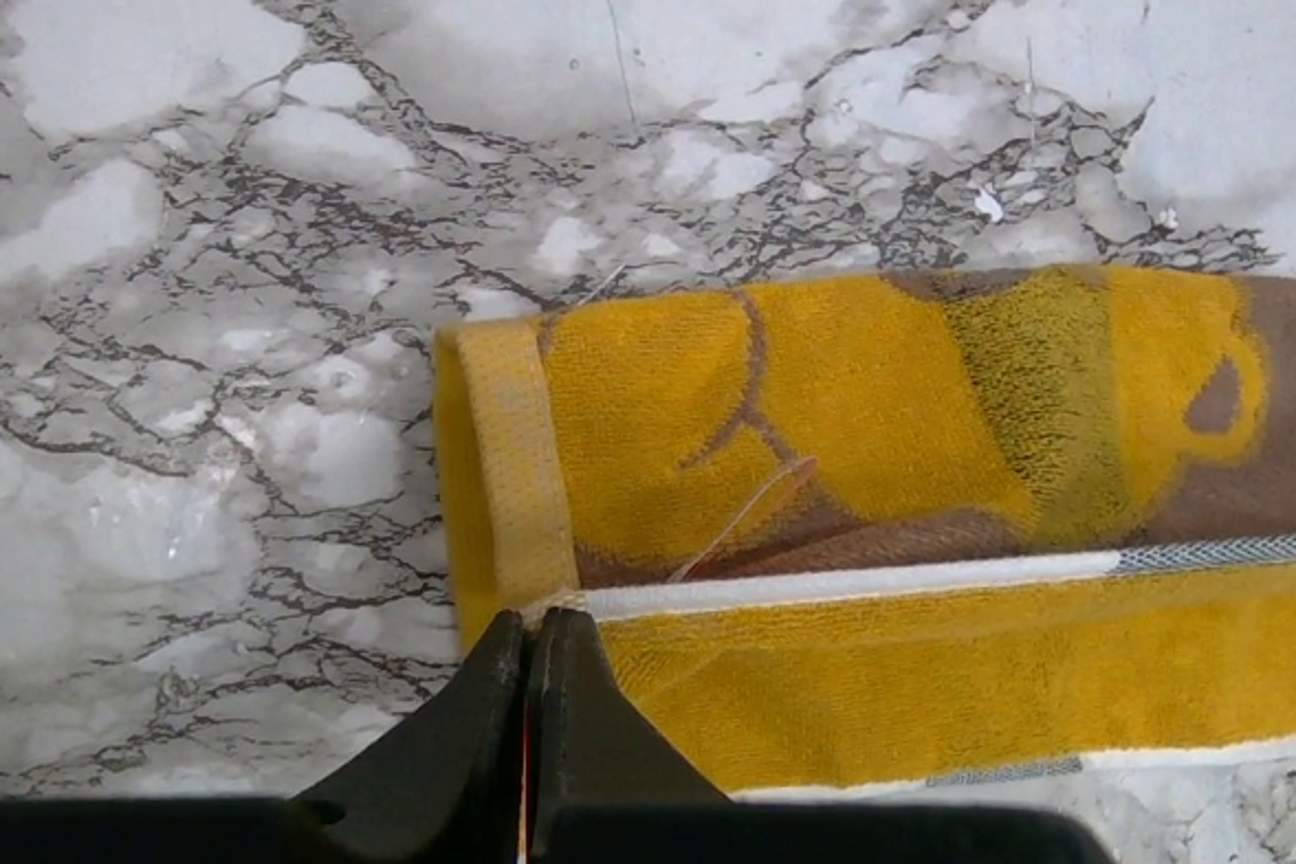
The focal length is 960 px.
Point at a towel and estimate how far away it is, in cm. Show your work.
Position in the image: (984, 522)
Edges: (964, 272), (998, 770)
Span in pixels = √((998 − 964)² + (770 − 272)²) = 499 px
Physical span ≈ 12.7 cm
Distance from the camera = focal length × physical span / span in pixels = 960 × 12.7 / 499 = 24.4 cm
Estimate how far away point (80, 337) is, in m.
0.198
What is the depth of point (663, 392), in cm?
22.1
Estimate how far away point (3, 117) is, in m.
0.193
